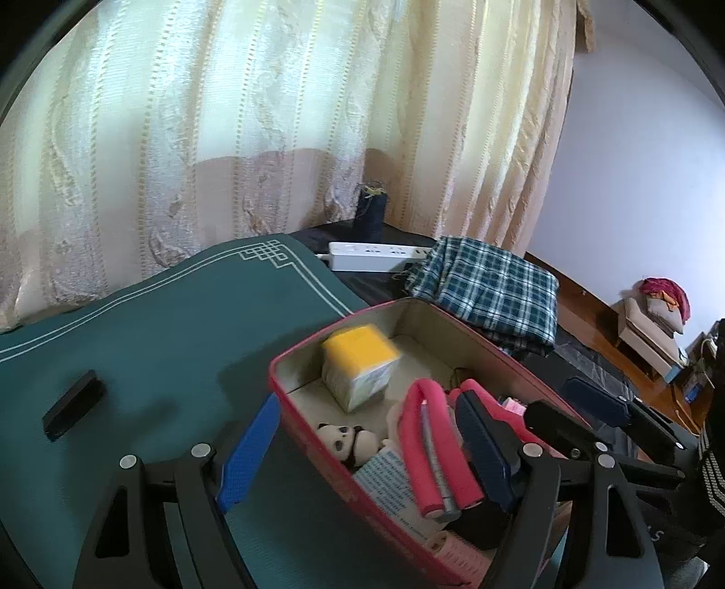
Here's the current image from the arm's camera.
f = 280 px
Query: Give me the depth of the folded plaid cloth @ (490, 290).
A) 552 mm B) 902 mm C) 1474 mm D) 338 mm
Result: D
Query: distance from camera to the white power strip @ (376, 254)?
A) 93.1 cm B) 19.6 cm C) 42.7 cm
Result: C
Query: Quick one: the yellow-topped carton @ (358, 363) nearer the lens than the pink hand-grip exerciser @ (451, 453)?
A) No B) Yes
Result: A
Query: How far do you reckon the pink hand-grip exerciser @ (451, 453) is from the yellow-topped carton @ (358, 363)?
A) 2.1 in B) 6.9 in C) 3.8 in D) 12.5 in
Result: C
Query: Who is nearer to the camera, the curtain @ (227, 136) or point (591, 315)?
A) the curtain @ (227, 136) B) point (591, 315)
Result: A
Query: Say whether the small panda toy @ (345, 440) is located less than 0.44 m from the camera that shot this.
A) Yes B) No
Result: A
